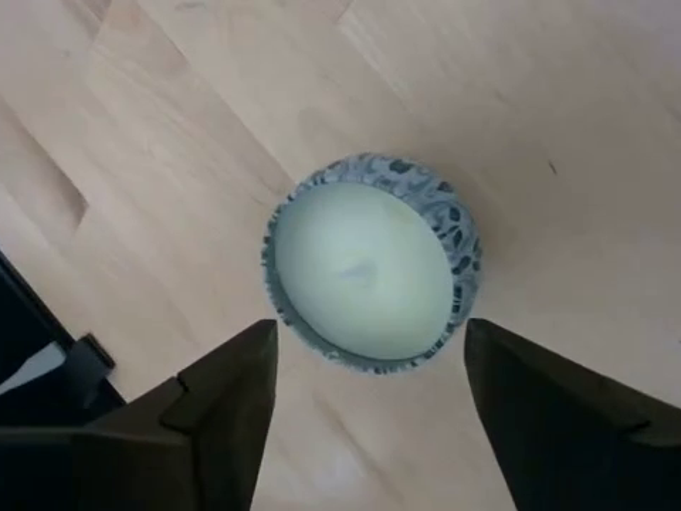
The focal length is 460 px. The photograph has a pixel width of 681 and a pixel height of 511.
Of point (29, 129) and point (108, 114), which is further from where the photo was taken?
point (29, 129)

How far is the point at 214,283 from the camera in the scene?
20.3 centimetres

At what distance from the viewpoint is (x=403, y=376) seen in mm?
177

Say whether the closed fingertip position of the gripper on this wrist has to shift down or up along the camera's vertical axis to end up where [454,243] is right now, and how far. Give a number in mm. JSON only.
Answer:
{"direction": "up", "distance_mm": 22}

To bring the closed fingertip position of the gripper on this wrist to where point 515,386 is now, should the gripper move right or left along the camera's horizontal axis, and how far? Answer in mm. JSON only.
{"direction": "right", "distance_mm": 24}

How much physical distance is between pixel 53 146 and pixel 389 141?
0.17 metres

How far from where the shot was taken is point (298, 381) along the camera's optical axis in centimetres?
20.3

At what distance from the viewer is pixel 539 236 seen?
136 mm

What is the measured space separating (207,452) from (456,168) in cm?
10.8

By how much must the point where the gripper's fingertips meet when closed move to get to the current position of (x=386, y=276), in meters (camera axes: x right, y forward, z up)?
(0.005, 0.015, 0.014)

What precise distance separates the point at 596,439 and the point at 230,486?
55mm

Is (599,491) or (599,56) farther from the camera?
(599,56)

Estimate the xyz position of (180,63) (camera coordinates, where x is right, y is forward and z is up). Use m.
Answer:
(-0.060, 0.169, 0.072)

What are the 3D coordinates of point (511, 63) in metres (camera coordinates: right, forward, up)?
(0.045, 0.123, 0.051)

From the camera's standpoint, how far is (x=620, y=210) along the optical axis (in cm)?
12.5

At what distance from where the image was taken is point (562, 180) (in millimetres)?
128

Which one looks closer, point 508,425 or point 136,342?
point 508,425

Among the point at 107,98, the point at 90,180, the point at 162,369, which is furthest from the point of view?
the point at 162,369

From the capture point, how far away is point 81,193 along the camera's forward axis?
221 millimetres

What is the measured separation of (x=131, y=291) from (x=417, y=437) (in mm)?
157

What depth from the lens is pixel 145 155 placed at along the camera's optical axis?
194 mm

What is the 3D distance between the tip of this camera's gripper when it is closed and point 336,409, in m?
0.10

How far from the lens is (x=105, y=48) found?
0.18 metres

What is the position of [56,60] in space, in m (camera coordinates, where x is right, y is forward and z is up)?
(-0.126, 0.197, 0.086)

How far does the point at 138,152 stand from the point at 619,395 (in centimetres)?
19.2

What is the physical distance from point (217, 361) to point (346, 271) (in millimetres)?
55

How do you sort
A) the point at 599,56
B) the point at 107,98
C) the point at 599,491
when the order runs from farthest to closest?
the point at 107,98 → the point at 599,56 → the point at 599,491
